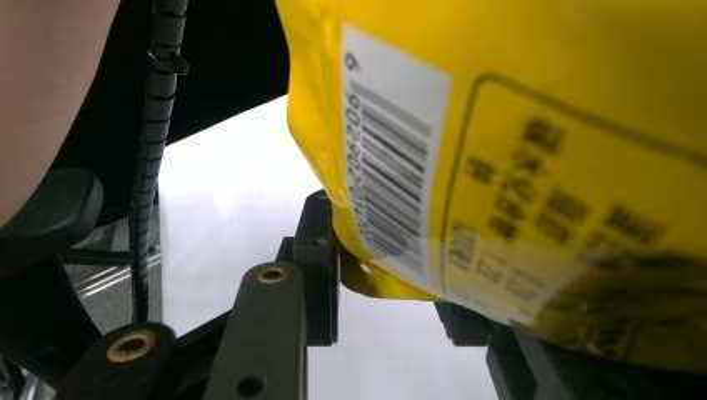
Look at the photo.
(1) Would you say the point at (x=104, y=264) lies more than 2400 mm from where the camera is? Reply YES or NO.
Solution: NO
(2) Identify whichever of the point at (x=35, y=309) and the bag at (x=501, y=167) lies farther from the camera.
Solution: the point at (x=35, y=309)
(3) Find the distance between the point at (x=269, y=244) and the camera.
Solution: ~27.3 cm
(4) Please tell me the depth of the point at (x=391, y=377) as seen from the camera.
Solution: ~19.0 cm
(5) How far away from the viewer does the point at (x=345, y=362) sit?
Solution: ~20.1 cm
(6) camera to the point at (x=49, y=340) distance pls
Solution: ~29.9 cm
